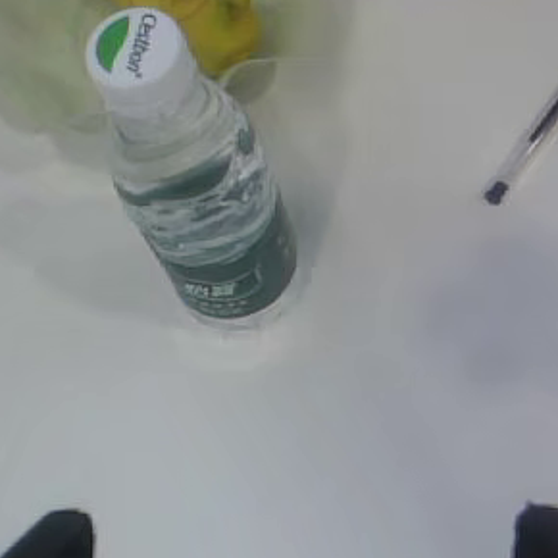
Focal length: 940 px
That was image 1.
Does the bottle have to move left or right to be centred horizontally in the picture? right
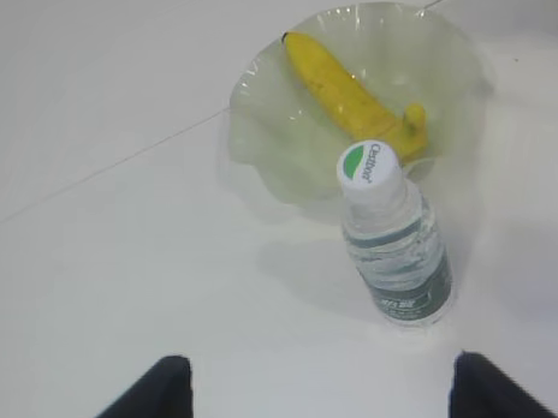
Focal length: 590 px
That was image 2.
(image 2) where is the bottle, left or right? right
